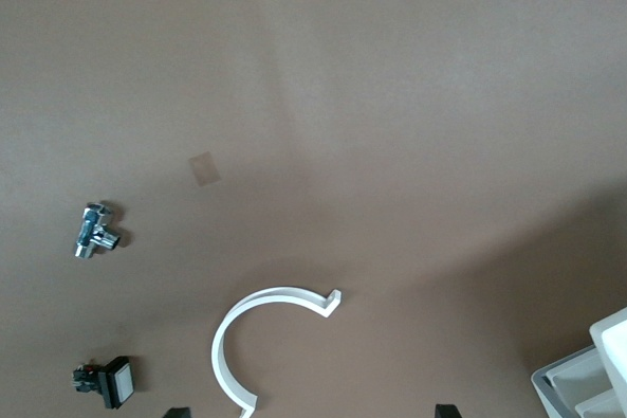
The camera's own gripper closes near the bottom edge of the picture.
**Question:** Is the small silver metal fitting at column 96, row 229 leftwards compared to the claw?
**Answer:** Yes

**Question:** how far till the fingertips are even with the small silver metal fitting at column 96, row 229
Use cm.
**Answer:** 25.8

